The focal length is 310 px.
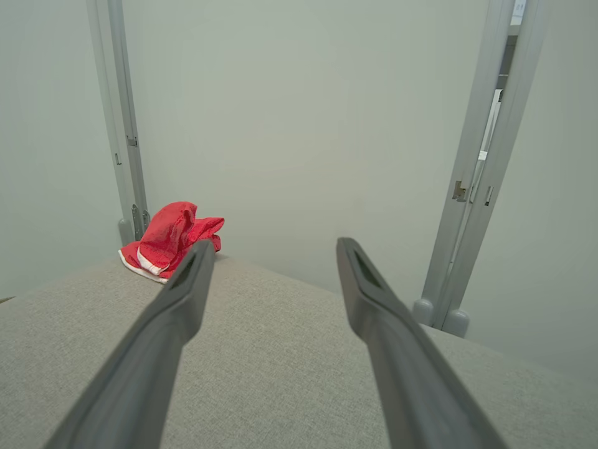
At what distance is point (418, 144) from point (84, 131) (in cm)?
88.2

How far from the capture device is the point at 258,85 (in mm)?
725

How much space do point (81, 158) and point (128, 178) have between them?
6.49 inches

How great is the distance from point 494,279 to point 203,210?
2.482 ft

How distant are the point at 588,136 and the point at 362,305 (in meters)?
0.606

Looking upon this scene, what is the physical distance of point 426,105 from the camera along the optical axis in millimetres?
584

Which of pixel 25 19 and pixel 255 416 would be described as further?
pixel 25 19

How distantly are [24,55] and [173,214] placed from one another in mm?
667

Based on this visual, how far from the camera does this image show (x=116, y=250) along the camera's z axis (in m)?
0.993

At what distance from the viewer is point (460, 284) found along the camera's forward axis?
65.0cm

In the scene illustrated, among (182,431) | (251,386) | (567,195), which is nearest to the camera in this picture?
(182,431)

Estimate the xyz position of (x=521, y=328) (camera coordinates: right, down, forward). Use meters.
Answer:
(0.418, 0.197, 0.620)

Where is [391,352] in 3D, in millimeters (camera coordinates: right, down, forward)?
(21, 29, 73)

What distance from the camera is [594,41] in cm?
45.9

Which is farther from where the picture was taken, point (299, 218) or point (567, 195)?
point (299, 218)

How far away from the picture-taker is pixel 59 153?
776 millimetres

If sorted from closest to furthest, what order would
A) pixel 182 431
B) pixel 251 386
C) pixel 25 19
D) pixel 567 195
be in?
pixel 182 431 → pixel 251 386 → pixel 567 195 → pixel 25 19

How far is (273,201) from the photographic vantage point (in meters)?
0.807

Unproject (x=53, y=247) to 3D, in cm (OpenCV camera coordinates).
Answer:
(-71.3, 6.7, 80.9)

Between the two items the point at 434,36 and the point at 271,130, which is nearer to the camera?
the point at 434,36

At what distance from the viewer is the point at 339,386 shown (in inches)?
11.92

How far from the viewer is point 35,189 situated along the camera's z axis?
0.740m

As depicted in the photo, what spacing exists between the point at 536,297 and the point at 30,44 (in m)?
1.229
